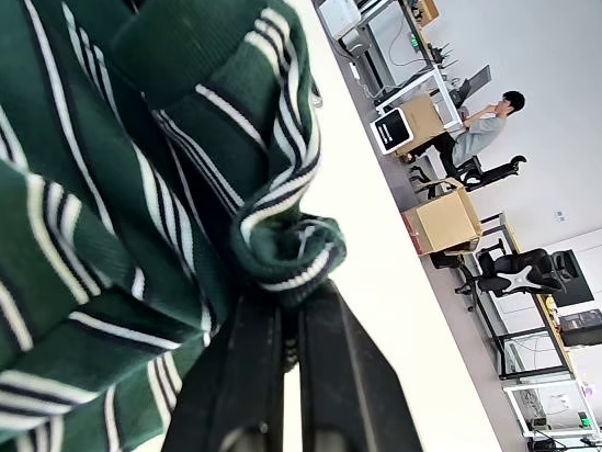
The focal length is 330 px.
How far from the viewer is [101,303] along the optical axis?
0.078 m

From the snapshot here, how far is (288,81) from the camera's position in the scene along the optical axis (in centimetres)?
8.0

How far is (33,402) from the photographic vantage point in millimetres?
70

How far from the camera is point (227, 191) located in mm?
88

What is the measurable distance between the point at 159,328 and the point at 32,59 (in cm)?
9.0

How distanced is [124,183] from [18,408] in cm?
5.5

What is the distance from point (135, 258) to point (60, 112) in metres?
0.049

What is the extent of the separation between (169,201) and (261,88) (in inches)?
1.48

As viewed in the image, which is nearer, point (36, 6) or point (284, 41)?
point (284, 41)

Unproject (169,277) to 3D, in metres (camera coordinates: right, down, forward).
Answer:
(-0.034, 0.013, 0.085)

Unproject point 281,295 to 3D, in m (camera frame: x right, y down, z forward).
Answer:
(-0.004, 0.015, 0.069)

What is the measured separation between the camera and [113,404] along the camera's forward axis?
3.21 inches

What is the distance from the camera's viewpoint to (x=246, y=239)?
71 millimetres

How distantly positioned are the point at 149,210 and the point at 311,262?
0.153ft

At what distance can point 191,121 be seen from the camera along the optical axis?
0.282 feet

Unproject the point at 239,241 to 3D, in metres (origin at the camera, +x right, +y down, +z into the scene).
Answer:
(-0.013, 0.003, 0.071)

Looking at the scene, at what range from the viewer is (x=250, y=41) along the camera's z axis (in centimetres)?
7.9

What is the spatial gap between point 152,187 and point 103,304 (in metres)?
0.032

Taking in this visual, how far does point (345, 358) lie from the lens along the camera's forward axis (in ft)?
0.198

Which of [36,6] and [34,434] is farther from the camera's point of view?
[36,6]
